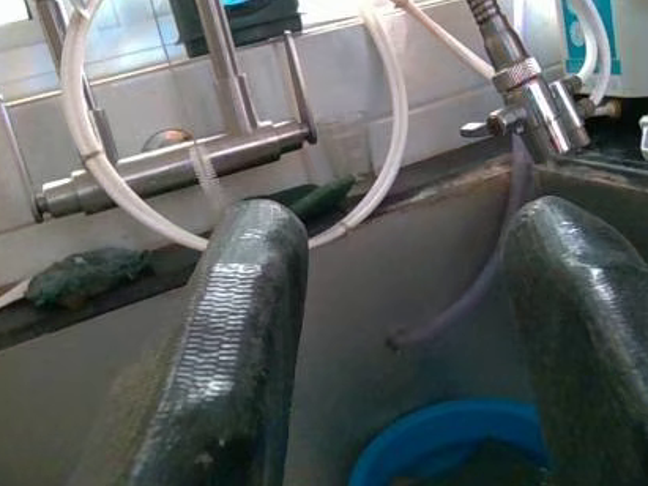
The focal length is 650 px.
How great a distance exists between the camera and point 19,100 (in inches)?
16.00

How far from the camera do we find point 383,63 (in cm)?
46.9

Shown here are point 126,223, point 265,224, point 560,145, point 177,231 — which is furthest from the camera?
point 126,223

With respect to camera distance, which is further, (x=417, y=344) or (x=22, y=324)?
(x=417, y=344)

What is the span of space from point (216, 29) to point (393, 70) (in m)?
0.138

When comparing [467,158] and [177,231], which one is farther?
[467,158]

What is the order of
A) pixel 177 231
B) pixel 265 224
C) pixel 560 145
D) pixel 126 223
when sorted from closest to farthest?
pixel 265 224
pixel 560 145
pixel 177 231
pixel 126 223

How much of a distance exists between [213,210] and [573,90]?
220 mm

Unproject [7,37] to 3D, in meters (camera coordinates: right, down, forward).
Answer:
(-0.205, -0.134, 0.406)

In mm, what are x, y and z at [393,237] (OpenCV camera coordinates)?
(50, -5, 448)

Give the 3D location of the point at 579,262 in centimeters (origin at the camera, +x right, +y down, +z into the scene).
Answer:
(3.2, 0.2, 7.6)

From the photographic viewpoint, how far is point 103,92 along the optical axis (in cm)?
42.8

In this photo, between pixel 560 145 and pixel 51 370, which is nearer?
pixel 560 145

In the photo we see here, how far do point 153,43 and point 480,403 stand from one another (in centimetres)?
35.2

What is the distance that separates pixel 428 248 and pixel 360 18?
18.4cm

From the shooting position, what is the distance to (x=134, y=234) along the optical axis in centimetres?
44.2

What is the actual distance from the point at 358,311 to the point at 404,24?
0.736ft

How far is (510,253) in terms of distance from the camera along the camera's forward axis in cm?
10.0

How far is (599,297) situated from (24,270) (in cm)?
43.4

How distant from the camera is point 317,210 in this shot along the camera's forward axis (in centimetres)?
42.6

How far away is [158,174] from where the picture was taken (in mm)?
398

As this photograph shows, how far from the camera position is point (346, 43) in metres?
0.467

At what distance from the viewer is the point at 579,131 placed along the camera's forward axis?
0.989 feet
